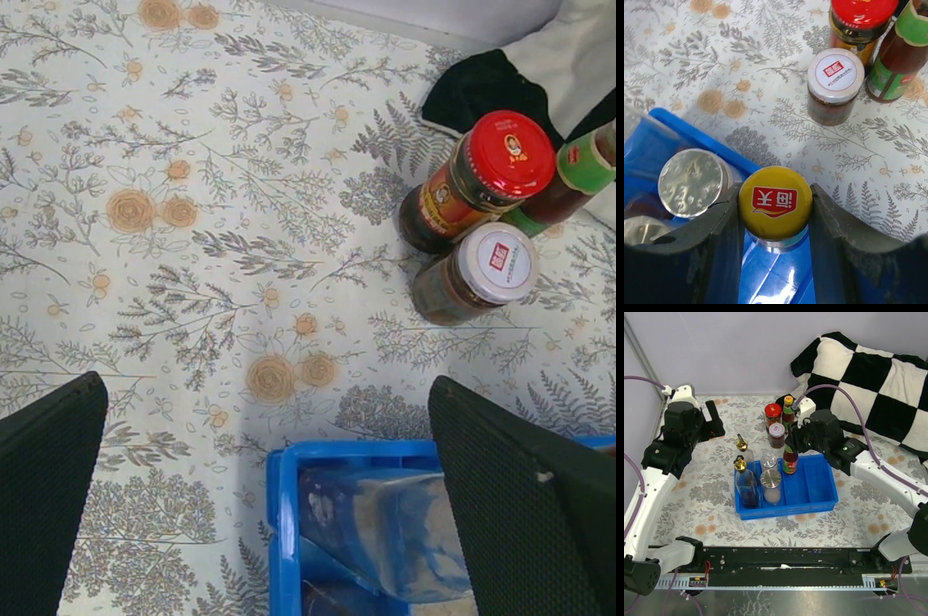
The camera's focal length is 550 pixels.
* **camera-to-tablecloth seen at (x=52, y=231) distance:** 0.433 metres
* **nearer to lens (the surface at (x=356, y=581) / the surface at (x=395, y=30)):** the surface at (x=356, y=581)
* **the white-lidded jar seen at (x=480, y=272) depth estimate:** 0.410 metres
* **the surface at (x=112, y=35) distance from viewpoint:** 0.491 metres
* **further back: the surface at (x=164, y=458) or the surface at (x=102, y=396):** the surface at (x=164, y=458)
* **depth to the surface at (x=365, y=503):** 0.301 metres
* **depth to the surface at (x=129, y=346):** 0.426 metres
